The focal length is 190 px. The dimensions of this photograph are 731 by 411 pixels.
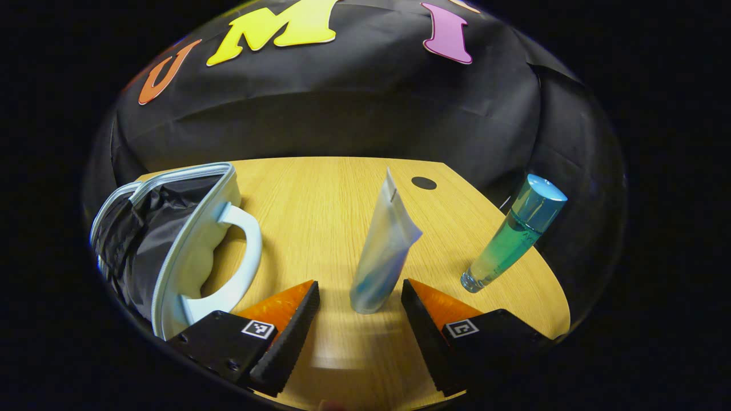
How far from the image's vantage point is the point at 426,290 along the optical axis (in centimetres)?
11.4

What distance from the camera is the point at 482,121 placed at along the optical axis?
383mm

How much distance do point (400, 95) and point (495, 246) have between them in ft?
1.29

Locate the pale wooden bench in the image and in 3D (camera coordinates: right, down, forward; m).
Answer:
[320, 194], at (-0.070, -0.023, 0.275)

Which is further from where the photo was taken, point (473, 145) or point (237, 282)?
point (473, 145)

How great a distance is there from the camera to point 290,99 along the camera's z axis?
30.3 cm

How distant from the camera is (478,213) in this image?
10.63 inches

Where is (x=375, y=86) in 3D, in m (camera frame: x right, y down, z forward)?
(0.023, -0.301, 0.313)

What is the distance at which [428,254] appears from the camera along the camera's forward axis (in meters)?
0.19

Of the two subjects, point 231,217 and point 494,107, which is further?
point 494,107

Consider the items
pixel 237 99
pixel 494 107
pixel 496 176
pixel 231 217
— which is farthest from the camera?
pixel 496 176

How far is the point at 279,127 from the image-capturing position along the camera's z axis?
0.34 m

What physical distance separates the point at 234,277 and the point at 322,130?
37.4cm

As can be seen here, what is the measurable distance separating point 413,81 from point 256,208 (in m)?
0.44

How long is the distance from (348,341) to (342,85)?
463 mm

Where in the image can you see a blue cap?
[538, 204]

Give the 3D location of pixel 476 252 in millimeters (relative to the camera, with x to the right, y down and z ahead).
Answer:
(143, 66, 195)

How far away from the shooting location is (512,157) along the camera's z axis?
42.0cm

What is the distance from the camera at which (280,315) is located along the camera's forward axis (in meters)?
0.08
